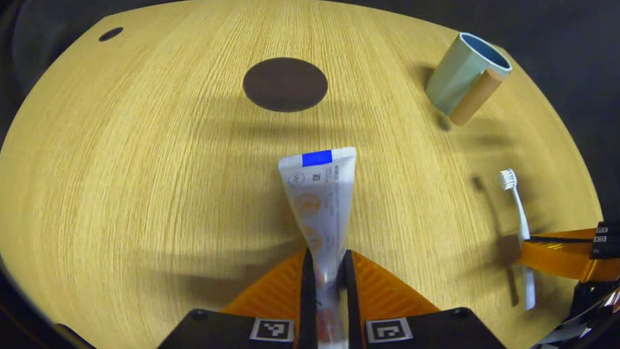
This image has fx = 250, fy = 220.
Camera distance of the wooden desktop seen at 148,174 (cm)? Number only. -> 18.8
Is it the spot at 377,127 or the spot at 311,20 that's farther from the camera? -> spot at 311,20
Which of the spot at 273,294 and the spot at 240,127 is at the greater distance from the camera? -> spot at 240,127
